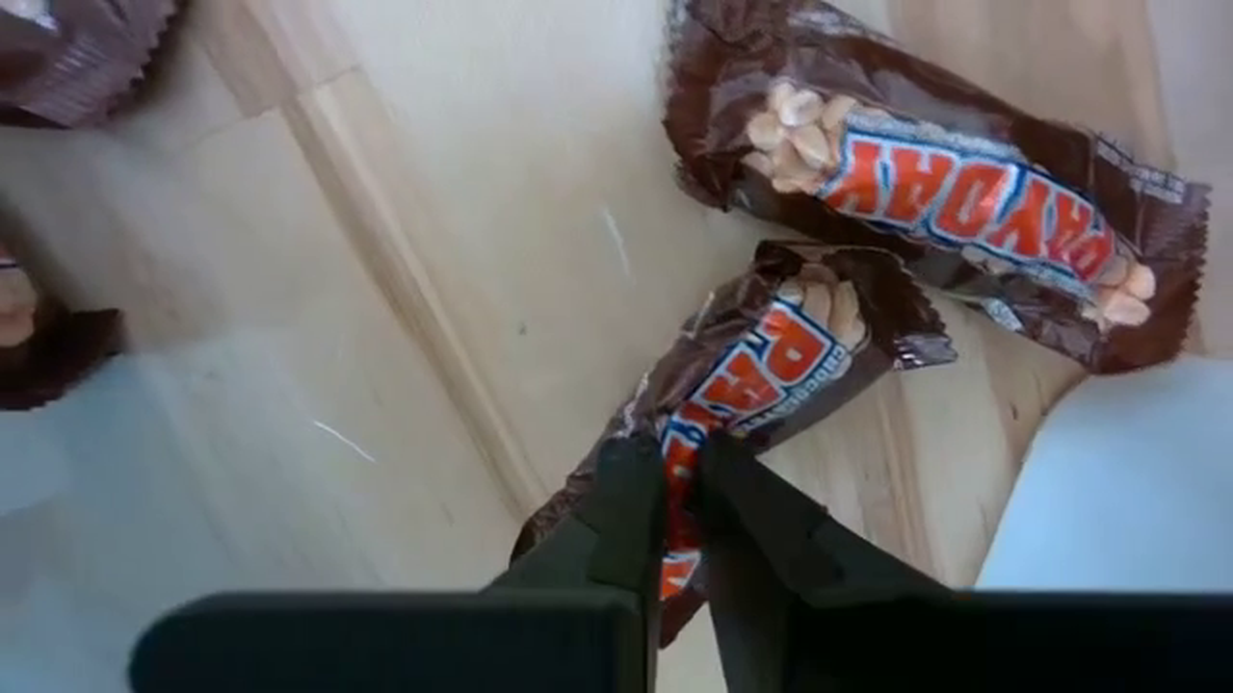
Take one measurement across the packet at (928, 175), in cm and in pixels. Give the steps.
Physical size ≈ 2.8 cm
Edges: (894, 253), (968, 84)
Size in pixels = √((968 - 894)² + (253 - 84)²) = 184 px
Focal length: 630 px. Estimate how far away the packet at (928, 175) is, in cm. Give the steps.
Depth = focal length · physical size / size in pixels = 630 · 2.8 / 184 = 9.6 cm
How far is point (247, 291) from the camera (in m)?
0.114
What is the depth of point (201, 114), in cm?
10.6
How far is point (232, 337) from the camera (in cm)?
11.7
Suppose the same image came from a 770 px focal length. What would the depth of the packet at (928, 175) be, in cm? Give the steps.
Depth = focal length · physical size / size in pixels = 770 · 2.8 / 184 = 11.7 cm
